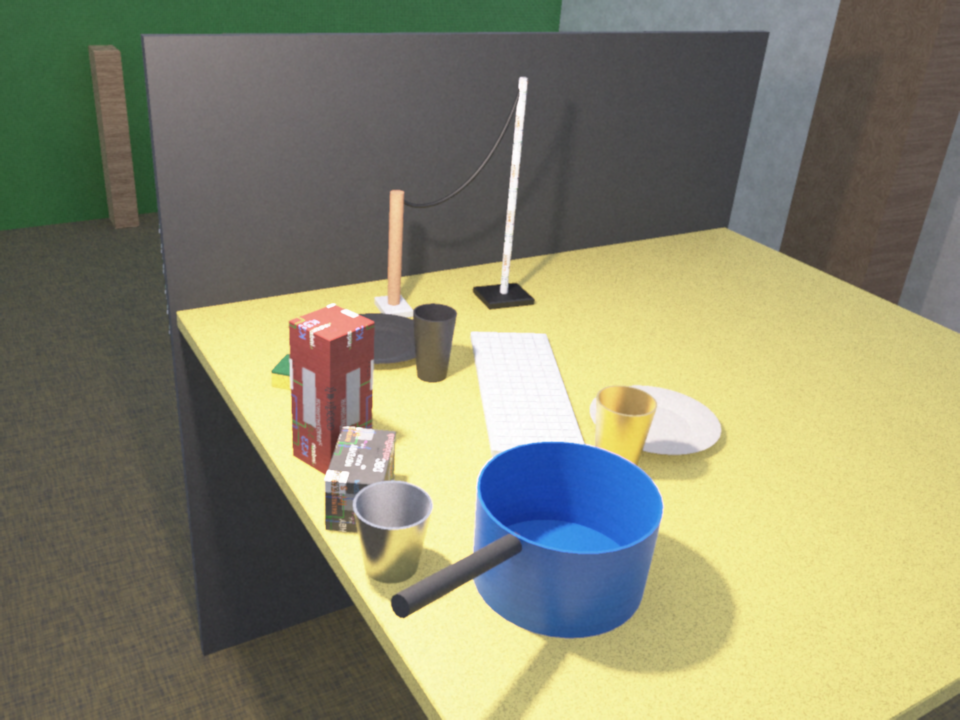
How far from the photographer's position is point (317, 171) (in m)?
1.550

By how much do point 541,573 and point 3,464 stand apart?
6.811ft

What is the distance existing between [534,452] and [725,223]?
4.294ft

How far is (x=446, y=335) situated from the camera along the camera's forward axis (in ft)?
4.382

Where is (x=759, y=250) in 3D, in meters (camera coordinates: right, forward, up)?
(0.637, 2.029, 0.250)

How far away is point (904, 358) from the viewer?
1.579 meters

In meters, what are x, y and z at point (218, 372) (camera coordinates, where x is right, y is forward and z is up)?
(-0.398, 1.355, -0.019)

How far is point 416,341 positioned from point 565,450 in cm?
38.9

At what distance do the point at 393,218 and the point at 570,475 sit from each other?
0.638 meters

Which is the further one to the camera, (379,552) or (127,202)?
(127,202)

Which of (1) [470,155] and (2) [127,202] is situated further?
(2) [127,202]

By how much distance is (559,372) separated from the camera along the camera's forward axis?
4.712ft

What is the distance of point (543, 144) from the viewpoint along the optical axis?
177.3cm

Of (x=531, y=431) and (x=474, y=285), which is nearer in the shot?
(x=531, y=431)

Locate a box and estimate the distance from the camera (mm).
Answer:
(329, 380), 1069 mm

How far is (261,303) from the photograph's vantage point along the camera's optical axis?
158.4 cm

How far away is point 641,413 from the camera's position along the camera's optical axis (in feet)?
3.898

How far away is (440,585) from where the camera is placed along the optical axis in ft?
2.569
